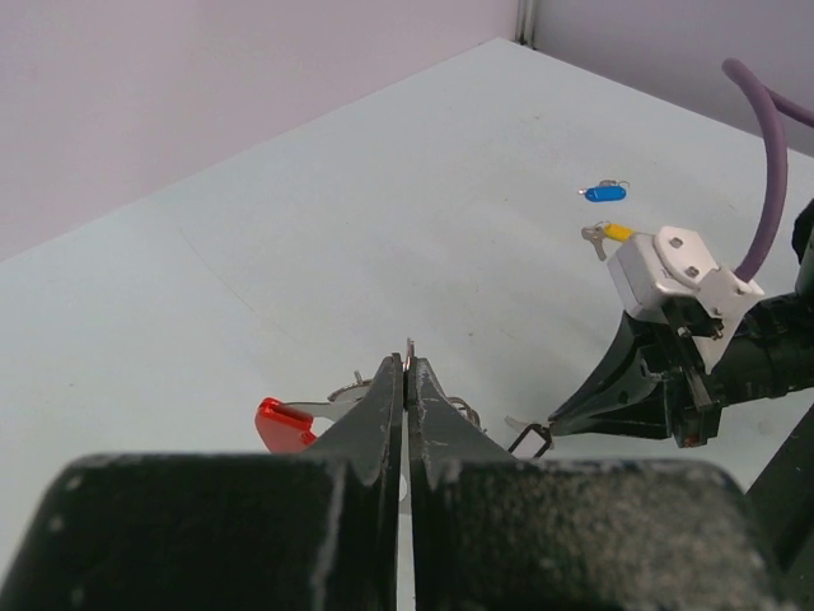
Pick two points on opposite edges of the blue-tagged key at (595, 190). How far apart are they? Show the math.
Physical size ~ 5.8 cm
Opposite edges: (578, 190), (626, 190)
Size in pixels = 626 - 578 = 48 px
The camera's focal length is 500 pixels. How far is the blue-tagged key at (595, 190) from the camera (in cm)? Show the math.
Distance = focal length * physical size / size in pixels = 500 * 5.8 / 48 = 60.4 cm
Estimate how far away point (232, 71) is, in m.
0.642
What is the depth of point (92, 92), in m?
0.556
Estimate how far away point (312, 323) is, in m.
0.505
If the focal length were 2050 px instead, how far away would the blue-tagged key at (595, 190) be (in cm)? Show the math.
Distance = focal length * physical size / size in pixels = 2050 * 5.8 / 48 = 247.7 cm
